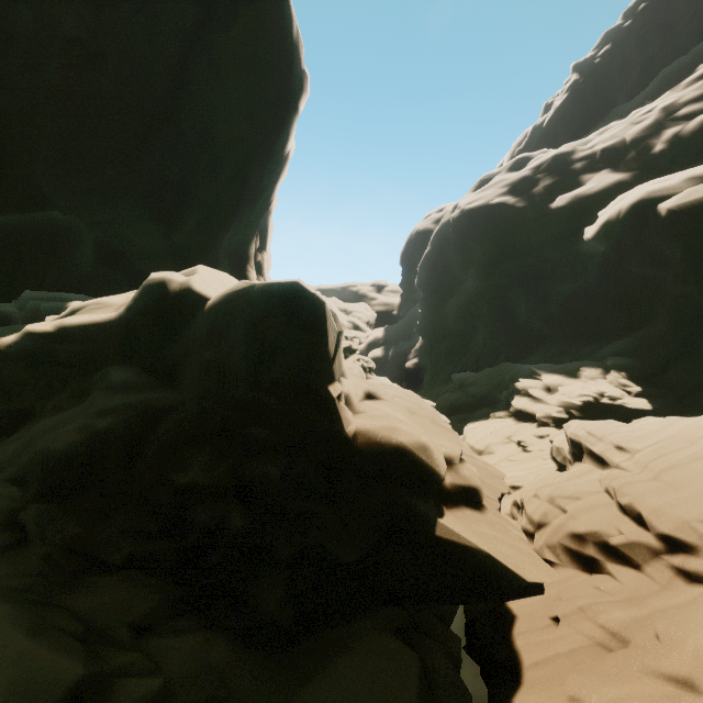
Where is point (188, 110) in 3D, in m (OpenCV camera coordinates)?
(-7.92, -11.70, 17.06)

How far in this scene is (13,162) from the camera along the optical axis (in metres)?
14.9

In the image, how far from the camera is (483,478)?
375 inches

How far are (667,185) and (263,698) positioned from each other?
31.7 m

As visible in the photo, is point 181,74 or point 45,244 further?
point 181,74

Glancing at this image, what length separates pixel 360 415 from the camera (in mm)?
5938

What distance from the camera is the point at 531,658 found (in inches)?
294

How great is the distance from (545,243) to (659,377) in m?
20.9

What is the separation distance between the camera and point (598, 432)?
13.6m

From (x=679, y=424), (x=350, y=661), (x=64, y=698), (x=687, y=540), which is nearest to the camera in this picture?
(x=64, y=698)

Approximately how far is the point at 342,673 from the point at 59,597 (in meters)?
4.22

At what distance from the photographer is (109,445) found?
4887mm

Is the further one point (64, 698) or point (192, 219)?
point (192, 219)

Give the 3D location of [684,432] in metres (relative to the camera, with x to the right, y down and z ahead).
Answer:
(11.08, 2.68, 11.69)

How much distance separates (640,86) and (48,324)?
73821mm

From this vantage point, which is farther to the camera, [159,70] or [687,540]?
[159,70]

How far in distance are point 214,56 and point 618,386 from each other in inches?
1089

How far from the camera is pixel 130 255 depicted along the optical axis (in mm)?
20344

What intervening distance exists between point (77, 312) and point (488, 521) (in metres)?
8.83

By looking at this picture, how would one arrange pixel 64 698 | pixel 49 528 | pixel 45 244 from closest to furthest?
pixel 64 698 < pixel 49 528 < pixel 45 244

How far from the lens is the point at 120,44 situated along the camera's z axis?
15391 millimetres

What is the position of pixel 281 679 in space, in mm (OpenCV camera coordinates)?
(-962, 4522, 4848)

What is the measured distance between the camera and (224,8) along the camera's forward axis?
619 inches
